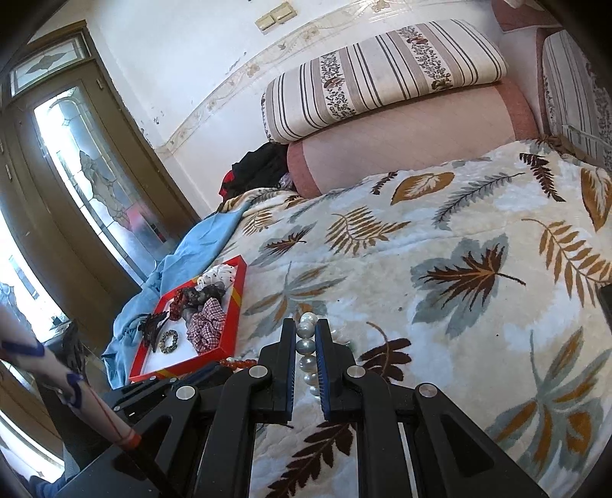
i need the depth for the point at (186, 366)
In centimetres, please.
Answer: 31 centimetres
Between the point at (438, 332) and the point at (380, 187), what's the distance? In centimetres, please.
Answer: 40 centimetres
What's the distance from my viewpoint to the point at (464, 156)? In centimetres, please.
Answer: 45 centimetres
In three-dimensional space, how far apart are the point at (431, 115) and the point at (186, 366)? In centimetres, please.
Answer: 75 centimetres
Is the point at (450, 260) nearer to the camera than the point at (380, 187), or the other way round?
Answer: The point at (450, 260)
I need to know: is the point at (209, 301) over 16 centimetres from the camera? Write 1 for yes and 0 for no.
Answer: 1
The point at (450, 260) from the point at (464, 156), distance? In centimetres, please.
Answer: 40 centimetres
